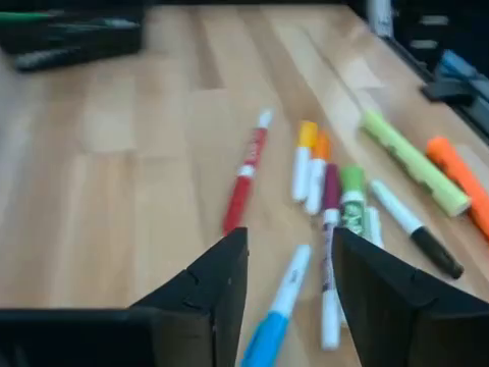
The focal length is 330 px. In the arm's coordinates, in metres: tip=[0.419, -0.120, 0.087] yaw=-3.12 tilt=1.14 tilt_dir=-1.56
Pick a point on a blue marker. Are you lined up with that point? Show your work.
Blue marker: pixel (275, 307)
Where the gripper would land if lowered straight down: (277, 339)
Error right in the picture ≈ -0.001 m
Error up in the picture ≈ 0.017 m
Picture right, in the arm's axes = (cos(yaw), sin(yaw)) = (cos(-3.12), sin(-3.12)) = (-1.000, -0.022)
Picture up, in the arm's axes = (-sin(yaw), cos(yaw)) = (0.022, -1.000)
Move = error right · picture right + error up · picture up = -0.001 · (-1.000, -0.022) + 0.017 · (0.022, -1.000) = (0.001, -0.017) m
Goal = tip + move = (0.419, -0.120) + (0.001, -0.017) = (0.420, -0.137) m
Distance to move = √(0.001² + (-0.017)²) = 0.017 m
Lined up (within 0.02 m)? 0.017 < 0.02, so yes
